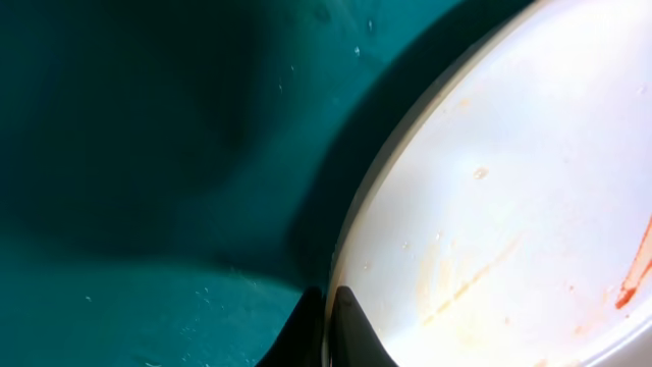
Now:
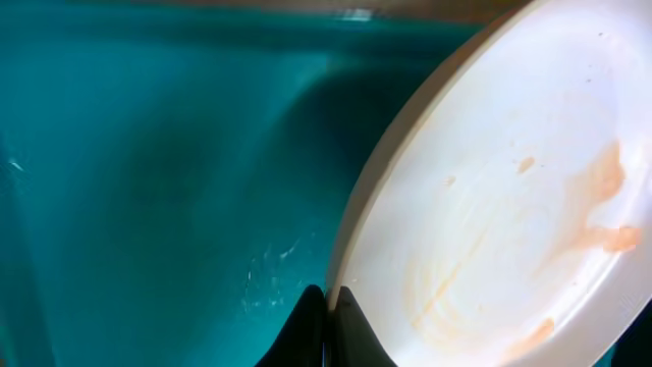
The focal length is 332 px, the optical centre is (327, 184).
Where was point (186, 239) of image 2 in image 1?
[216, 170]
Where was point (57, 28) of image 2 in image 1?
out of view
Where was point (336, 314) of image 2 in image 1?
on the gripper
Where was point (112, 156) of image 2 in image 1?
out of view
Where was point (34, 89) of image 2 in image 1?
out of view
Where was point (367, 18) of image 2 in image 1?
out of view
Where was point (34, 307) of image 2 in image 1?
out of view
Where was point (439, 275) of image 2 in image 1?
moved
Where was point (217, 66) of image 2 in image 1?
out of view
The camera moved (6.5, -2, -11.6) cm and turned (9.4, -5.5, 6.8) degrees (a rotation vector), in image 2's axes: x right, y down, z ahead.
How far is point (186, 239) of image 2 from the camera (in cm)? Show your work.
Same point in image 1: (216, 170)
Lens distortion: small
Corrected for the turn = (216, 170) rotated by (-9.4, 5.5, -6.8) degrees = (252, 235)
Disparity in x = 252 - 186 = 66 px
Pixels from centre = 252 - 327 = -75 px
Depth = (focal length · move right - pixels from centre · move ahead) / disparity = (332 · 6.5 - (-75) · (-11.6)) / 66 = (2158 - 870) / 66 = 1288 / 66 = 19.5 cm
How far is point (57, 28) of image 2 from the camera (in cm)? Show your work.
Same point in image 1: out of view, so can't triangulate
Depth ≈ 15.8 cm
